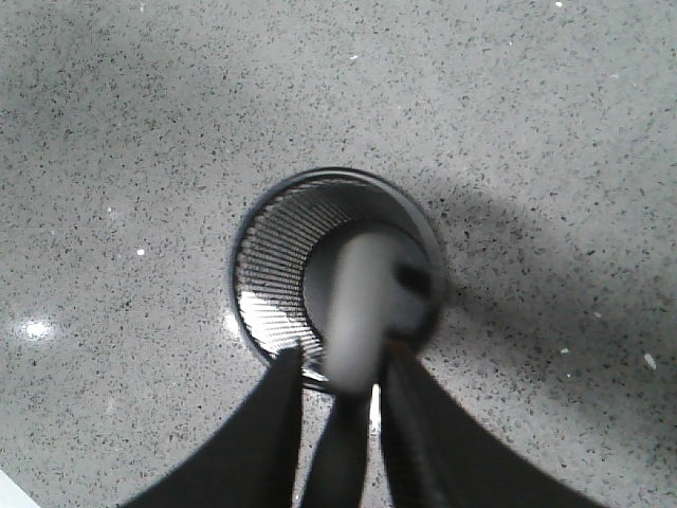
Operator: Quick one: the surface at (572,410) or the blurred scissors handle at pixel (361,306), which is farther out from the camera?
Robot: Probably the surface at (572,410).
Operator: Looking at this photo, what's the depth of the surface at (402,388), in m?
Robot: Roughly 0.091 meters from the viewpoint.
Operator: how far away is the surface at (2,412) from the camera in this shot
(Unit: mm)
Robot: Close to 372 millimeters.
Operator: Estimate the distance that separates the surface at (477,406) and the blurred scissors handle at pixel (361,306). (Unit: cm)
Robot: About 18.7 centimeters.
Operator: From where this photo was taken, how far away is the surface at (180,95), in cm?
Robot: Depth: 36.7 centimeters.
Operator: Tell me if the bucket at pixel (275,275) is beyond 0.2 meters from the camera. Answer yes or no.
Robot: Yes.
